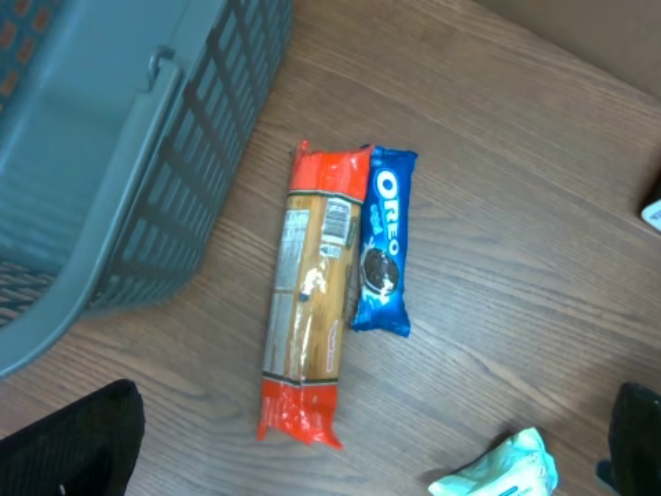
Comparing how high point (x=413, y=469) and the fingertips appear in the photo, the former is lower.
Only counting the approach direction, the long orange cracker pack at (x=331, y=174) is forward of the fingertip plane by 35.9 centimeters.
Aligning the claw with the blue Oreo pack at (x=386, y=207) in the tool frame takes 1.5 centimeters to the right and 8.9 centimeters down.
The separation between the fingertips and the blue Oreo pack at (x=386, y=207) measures 36.4 centimeters.
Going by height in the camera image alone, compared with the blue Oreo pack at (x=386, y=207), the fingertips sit lower.
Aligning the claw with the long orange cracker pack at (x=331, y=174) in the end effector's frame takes 4.0 centimeters to the left and 5.6 centimeters down.
